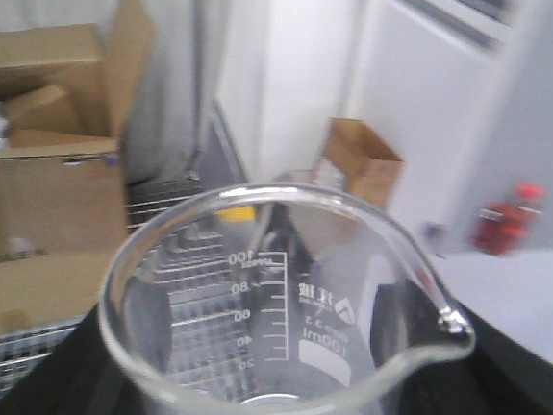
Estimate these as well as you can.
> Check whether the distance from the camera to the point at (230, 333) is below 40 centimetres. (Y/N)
Y.
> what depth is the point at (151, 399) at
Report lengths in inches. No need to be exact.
3
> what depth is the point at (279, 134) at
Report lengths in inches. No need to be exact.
62
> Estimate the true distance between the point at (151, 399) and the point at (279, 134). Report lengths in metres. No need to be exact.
1.52
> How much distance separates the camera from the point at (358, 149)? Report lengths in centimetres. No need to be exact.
111
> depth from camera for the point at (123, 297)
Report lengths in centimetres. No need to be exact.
9
